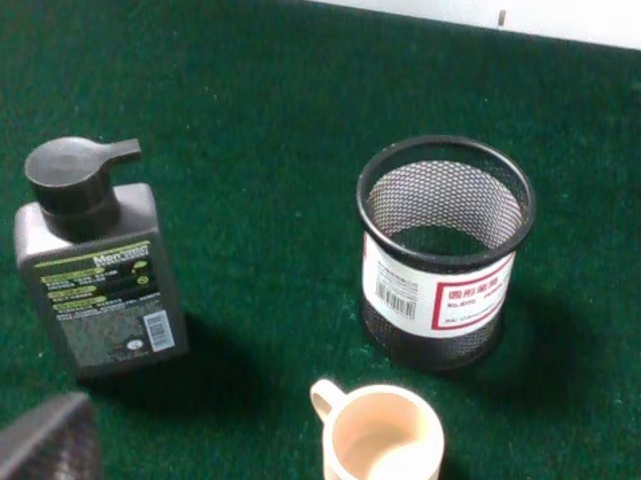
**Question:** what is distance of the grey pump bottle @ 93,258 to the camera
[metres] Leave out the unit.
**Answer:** 0.370

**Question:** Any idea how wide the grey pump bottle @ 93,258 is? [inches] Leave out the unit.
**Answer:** 2.5

